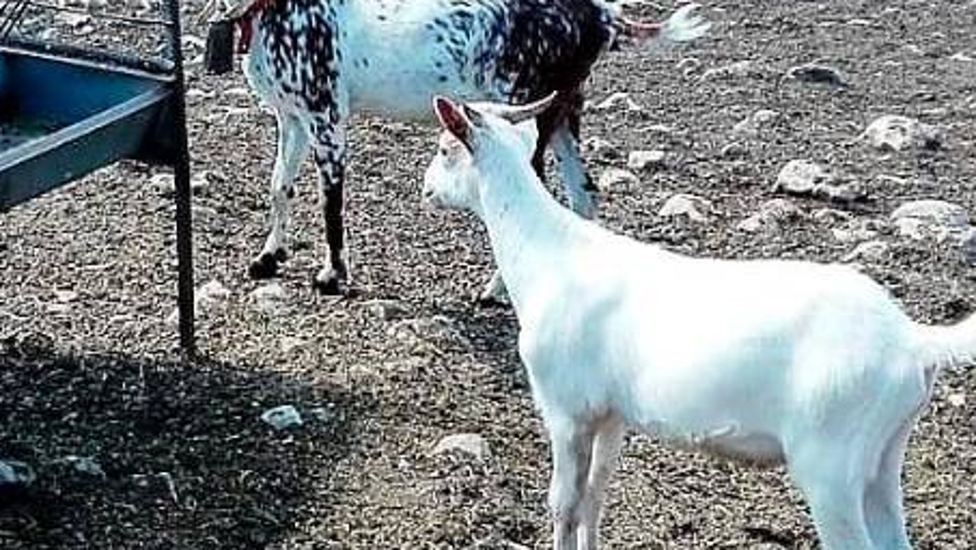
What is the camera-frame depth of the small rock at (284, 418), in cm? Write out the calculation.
Opposite edges: (261, 421), (299, 412)
True size across the view ≈ 9.9 cm
Size in the image = √((299 − 261)² + (421 − 412)²) = 39 px
Focal length ≈ 2220 px
Distance = focal length × true size ÷ size in the image = 2220 × 9.9 ÷ 39 = 563.5 cm
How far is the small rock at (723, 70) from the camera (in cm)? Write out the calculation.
Opposite edges: (699, 78), (754, 68)
True size across the view ≈ 22.6 cm
Size in the image = √((754 − 699)² + (78 − 68)²) = 56 px
Distance = focal length × true size ÷ size in the image = 2220 × 22.6 ÷ 56 = 895.9 cm
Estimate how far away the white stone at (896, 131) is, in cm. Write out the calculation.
Opposite edges: (862, 134), (939, 133)
True size across the view ≈ 28.1 cm
Size in the image = √((939 − 862)² + (134 − 133)²) = 77 px
Distance = focal length × true size ÷ size in the image = 2220 × 28.1 ÷ 77 = 810.2 cm
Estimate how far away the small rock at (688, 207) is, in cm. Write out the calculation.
Opposite edges: (658, 211), (711, 214)
True size across the view ≈ 17.7 cm
Size in the image = √((711 − 658)² + (214 − 211)²) = 53 px
Distance = focal length × true size ÷ size in the image = 2220 × 17.7 ÷ 53 = 741.4 cm
